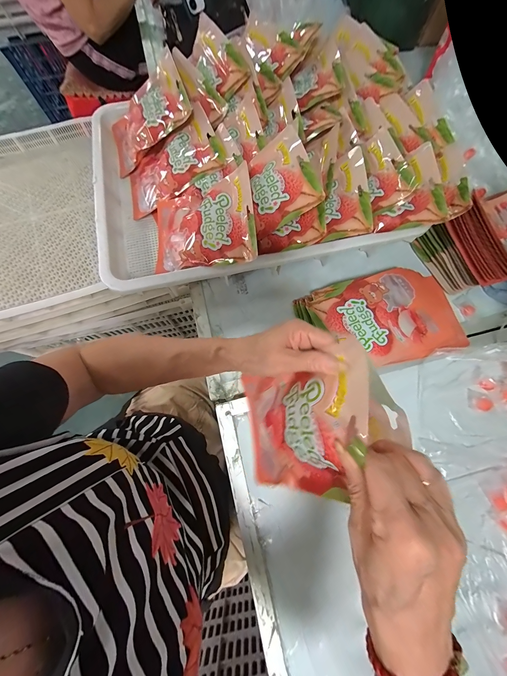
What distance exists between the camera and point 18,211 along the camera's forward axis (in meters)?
0.62

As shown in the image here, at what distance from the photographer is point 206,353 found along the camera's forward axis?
0.889ft

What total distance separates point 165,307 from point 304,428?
57.9 cm

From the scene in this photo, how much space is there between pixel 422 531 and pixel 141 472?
10.10 inches

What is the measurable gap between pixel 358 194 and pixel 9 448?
0.54 meters

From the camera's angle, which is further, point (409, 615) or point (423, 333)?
point (423, 333)

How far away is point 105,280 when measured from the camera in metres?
0.41

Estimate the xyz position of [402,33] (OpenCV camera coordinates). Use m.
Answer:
(0.428, -0.876, 0.688)

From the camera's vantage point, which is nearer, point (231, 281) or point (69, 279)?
point (231, 281)

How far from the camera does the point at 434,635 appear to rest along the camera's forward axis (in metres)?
0.13

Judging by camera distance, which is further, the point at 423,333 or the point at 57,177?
the point at 57,177

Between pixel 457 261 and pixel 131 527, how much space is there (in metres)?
0.63

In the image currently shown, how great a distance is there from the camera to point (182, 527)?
0.926ft

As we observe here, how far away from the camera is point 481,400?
42.3 cm

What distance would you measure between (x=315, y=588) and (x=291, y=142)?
70.2 cm

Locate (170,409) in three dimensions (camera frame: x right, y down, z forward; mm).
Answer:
(-171, 147, 493)

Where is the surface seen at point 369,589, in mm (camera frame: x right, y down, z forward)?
(70, 151, 144)

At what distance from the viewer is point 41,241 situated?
23.71 inches

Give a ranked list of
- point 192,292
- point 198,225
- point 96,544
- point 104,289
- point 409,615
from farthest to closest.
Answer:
point 104,289
point 192,292
point 198,225
point 96,544
point 409,615

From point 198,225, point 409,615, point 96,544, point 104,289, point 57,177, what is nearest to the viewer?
point 409,615

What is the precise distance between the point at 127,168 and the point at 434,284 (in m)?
0.72

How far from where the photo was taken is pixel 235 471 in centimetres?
39.0

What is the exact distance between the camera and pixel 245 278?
1.624 feet
